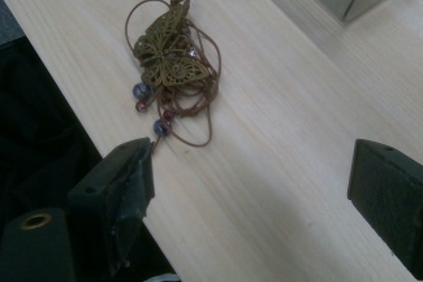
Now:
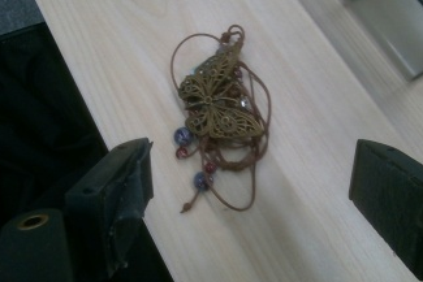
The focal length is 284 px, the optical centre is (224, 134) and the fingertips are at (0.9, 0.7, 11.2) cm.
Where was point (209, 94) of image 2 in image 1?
[159, 49]
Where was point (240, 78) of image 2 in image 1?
[187, 33]
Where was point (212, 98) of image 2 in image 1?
[163, 52]
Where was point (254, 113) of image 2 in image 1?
[202, 61]
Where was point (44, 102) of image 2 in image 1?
[23, 101]
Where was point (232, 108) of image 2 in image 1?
[180, 57]
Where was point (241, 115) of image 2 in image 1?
[189, 61]
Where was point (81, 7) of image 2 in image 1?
out of view
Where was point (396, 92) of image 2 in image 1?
[334, 34]
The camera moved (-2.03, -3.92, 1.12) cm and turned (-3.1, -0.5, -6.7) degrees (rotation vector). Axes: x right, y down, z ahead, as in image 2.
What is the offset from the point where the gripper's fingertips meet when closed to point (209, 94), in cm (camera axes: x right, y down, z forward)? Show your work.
Match in image 1: (159, 49)
Lens distortion: small
With the camera's turn undone = (159, 49) rotated by (3.1, 0.5, 6.7) degrees = (172, 25)
Disparity in y = 25 - 94 = -69 px
Pixels from centre = 25 - 134 = -109 px
Depth = (focal length · move down - pixels from centre · move ahead) / disparity = (284 · (-3.92) - (-109) · 1.12) / (-69) = (-1113.28 - (-122.08)) / (-69) = -991.2 / (-69) = 14.4 cm
Right of the camera = (x - centre x) · depth / focal length = (209 - 224) · 14.4 / 284 = -0.8 cm
Down from the camera = (y - centre y) · depth / focal length = (94 - 134) · 14.4 / 284 = -2.0 cm
From the fingertips = (right, down, depth) - fingertips = (-0.8, -2.0, 14.4) - (0.9, 0.7, 11.2) = (-1.7, -2.7, 3.2) cm
Would closing now pinch that exact spot? no
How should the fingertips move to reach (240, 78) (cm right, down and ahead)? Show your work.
Match in image 1: (187, 33)
Lens distortion: small
With the camera's turn undone = (187, 33) rotated by (3.1, 0.5, 6.7) degrees = (202, 12)
Disparity in y = 12 - 78 = -66 px
Pixels from centre = 12 - 134 = -122 px
Depth = (focal length · move down - pixels from centre · move ahead) / disparity = (284 · (-3.92) - (-122) · 1.12) / (-66) = (-1113.28 - (-136.64)) / (-66) = -976.64 / (-66) = 14.8 cm
Right of the camera = (x - centre x) · depth / focal length = (240 - 224) · 14.8 / 284 = 0.8 cm
Down from the camera = (y - centre y) · depth / focal length = (78 - 134) · 14.8 / 284 = -2.9 cm
From the fingertips = (right, down, depth) - fingertips = (0.8, -2.9, 14.8) - (0.9, 0.7, 11.2) = (-0.1, -3.6, 3.6) cm
Would closing now pinch that exact spot? no
